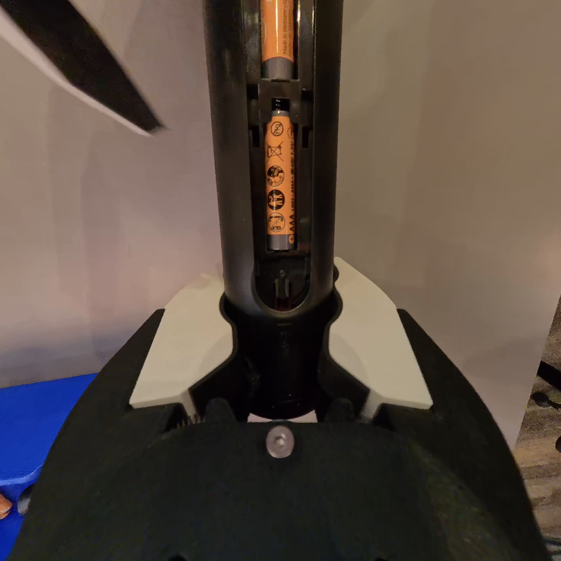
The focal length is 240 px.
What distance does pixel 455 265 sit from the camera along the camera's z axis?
7.72 inches

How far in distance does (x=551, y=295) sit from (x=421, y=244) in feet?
0.43

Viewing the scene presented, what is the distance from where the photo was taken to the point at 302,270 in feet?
0.29

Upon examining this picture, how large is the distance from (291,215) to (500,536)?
0.09 metres

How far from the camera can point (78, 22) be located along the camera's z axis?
0.06 metres

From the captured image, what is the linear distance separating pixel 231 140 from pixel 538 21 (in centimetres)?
21.4

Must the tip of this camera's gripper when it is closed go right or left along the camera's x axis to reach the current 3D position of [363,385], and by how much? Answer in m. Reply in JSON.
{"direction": "right", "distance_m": 0.022}

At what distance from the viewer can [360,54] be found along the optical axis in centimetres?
14.6

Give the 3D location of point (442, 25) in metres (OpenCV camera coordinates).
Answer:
(0.098, -0.153, 0.141)

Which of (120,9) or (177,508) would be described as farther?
(120,9)

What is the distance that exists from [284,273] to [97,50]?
0.274 feet

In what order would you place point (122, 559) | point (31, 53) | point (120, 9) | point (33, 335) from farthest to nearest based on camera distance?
point (33, 335), point (120, 9), point (31, 53), point (122, 559)

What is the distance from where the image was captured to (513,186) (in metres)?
0.17

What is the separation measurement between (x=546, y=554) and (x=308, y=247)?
81 mm

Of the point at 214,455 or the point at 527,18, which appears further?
the point at 527,18

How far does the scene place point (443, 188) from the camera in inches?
6.87

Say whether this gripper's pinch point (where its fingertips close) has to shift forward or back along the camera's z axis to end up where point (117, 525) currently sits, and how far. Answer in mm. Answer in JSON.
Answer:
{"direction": "back", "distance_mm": 104}

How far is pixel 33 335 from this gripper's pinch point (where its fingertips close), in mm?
243

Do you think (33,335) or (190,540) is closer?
(190,540)

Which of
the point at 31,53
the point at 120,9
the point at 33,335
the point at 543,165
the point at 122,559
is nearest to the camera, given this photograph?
the point at 122,559

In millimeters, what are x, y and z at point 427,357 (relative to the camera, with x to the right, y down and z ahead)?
(45, 23, 72)

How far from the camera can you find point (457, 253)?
0.19 metres

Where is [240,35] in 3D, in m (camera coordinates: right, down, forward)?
(-0.011, -0.070, 0.067)

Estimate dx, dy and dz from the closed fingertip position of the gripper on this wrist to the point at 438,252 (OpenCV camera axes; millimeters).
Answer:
(128, -13, 49)

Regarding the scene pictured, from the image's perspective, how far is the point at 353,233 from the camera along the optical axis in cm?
18.6

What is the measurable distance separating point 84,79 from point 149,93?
114 mm

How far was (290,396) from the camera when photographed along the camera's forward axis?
95mm
